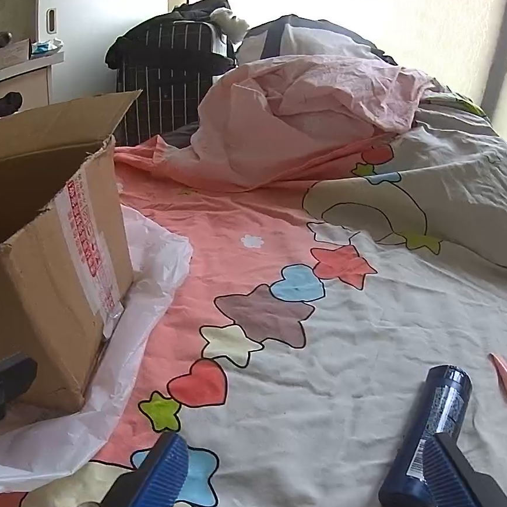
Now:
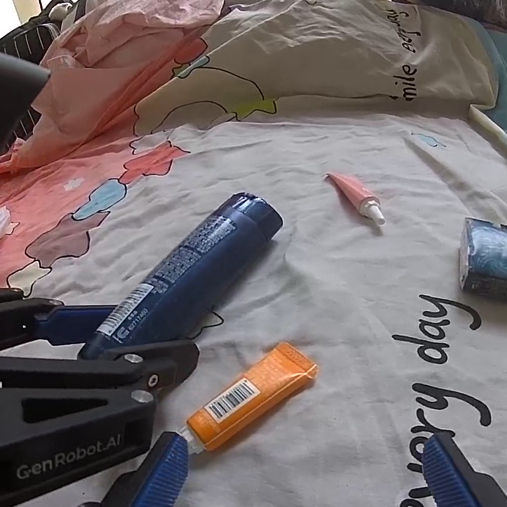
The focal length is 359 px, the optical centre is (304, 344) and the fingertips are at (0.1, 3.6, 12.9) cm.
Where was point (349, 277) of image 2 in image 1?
[505, 448]
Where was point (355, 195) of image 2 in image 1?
out of view
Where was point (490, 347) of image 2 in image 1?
out of view
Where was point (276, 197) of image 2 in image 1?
[459, 363]
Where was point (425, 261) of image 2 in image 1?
out of view
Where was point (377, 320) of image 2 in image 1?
out of view
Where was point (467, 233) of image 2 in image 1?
out of view
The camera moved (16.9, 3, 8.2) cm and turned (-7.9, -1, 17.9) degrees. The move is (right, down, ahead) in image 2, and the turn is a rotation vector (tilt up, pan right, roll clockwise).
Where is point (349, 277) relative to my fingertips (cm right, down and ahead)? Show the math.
Same point in image 1: (505, 448)
Lens distortion: too large to triangulate
Depth ≈ 18.7 cm
Right of the camera = (x − centre x) × depth ÷ focal length = (349 − 304) × 18.7 ÷ 359 = 2.3 cm
Down from the camera = (y − centre y) × depth ÷ focal length = (277 − 344) × 18.7 ÷ 359 = -3.5 cm
From the fingertips = (right, down, depth) − fingertips = (2.3, -3.5, 18.7) − (0.1, 3.6, 12.9) = (2.2, -7.1, 5.8) cm
Between the fingers? no
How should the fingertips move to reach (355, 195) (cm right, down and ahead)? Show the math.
Same point in image 1: out of view, so can't triangulate
Depth ≈ 22.0 cm
Right of the camera ≈ 3.4 cm
Down from the camera ≈ -9.8 cm
From the fingertips = (right, down, depth) − fingertips = (3.4, -9.8, 22.0) − (0.1, 3.6, 12.9) = (3.3, -13.4, 9.1) cm
Between the fingers? no
